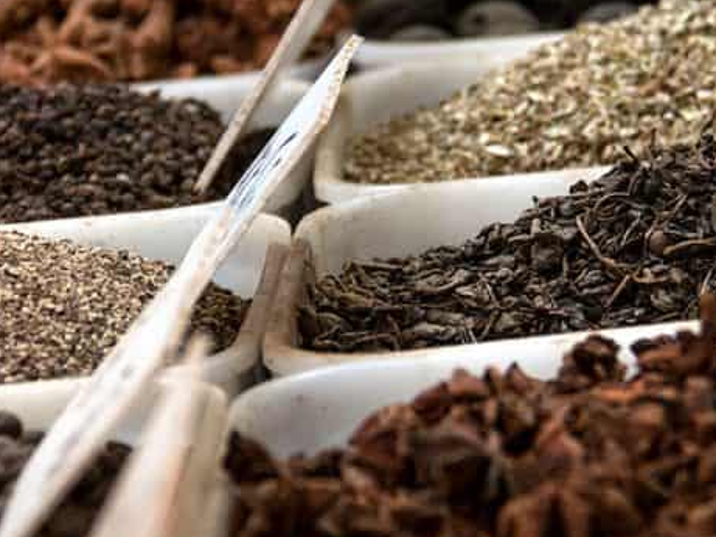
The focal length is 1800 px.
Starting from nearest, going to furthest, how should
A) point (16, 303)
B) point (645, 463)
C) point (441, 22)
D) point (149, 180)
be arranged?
point (645, 463) → point (16, 303) → point (149, 180) → point (441, 22)

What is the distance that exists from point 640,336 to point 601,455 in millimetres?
226

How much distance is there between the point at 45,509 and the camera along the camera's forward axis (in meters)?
1.03

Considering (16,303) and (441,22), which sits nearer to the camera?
(16,303)

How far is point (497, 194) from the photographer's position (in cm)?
181

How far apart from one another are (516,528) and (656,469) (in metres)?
0.11

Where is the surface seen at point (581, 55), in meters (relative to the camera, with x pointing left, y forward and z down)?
(-0.26, 2.09, -0.25)

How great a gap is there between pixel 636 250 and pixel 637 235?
0.05ft

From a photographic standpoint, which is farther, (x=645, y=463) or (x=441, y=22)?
(x=441, y=22)

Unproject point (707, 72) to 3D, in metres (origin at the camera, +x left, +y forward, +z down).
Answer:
(-0.38, 1.98, -0.21)

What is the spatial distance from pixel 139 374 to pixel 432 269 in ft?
2.12

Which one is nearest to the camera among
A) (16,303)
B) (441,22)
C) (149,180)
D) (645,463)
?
(645,463)

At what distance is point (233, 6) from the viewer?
2301 millimetres

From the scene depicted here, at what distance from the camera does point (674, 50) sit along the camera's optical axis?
2.04 m

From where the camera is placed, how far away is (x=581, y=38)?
2132mm

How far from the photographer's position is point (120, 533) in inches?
35.5

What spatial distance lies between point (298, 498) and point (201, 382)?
216mm

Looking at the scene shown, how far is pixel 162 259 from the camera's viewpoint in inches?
68.9

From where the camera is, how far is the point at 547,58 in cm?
210

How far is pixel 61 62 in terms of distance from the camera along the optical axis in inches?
86.6

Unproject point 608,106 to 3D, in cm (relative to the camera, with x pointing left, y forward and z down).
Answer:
(-27, 196, -18)

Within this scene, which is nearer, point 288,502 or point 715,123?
point 288,502

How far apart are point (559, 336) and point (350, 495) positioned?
0.29 m
